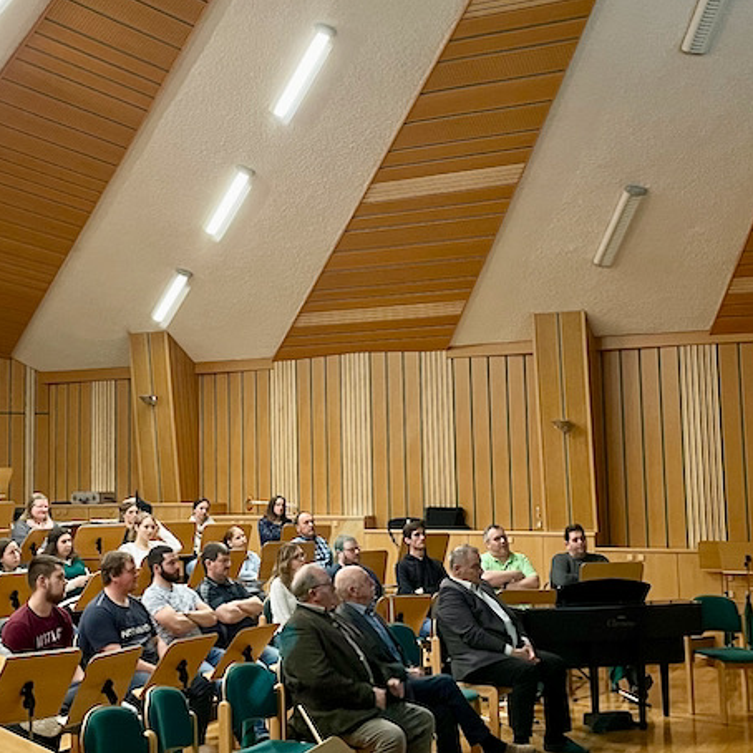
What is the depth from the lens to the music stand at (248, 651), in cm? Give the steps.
Opposite edges: (261, 623), (221, 675)
True size parallel to the image plane ≈ 30.7 cm
Size in pixels = √((261 − 221)² + (675 − 623)²) = 66 px
Focal length ≈ 1210 px
Distance from the camera = focal length × true size / size in pixels = 1210 × 30.7 / 66 = 562.8 cm
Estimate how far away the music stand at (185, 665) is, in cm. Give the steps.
Opposite edges: (153, 669), (212, 669)
True size parallel to the image plane ≈ 25.6 cm
Size in pixels = 212 − 153 = 59 px
Distance from the camera = focal length × true size / size in pixels = 1210 × 25.6 / 59 = 525.0 cm
